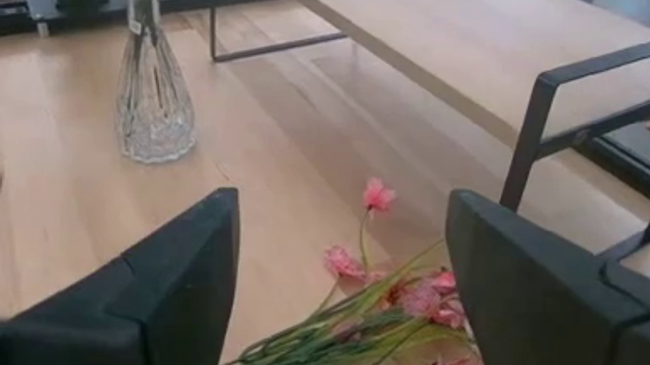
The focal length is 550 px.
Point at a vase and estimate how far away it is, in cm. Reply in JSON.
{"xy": [154, 107], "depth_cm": 45.1}
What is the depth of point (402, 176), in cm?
47.3
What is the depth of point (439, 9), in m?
0.40
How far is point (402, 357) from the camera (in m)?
0.32
